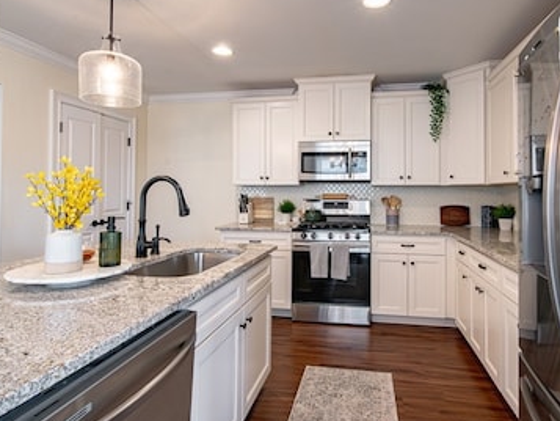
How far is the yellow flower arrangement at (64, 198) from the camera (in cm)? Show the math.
Opposite edges: (26, 194), (103, 194)
Actual size ~ 29.7 cm
Apparent size = 103 - 26 = 77 px
Focal length ~ 370 px
Distance from the camera = focal length * actual size / apparent size = 370 * 29.7 / 77 = 142.7 cm
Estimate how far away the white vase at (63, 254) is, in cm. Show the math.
Opposite edges: (62, 229), (62, 274)
Actual size ~ 16.9 cm
Apparent size = 274 - 229 = 45 px
Distance from the camera = focal length * actual size / apparent size = 370 * 16.9 / 45 = 139.0 cm
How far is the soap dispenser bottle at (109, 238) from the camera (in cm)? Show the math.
Opposite edges: (110, 216), (109, 267)
Actual size ~ 21.8 cm
Apparent size = sqrt((110 - 109)**2 + (267 - 216)**2) = 51 px
Distance from the camera = focal length * actual size / apparent size = 370 * 21.8 / 51 = 158.2 cm
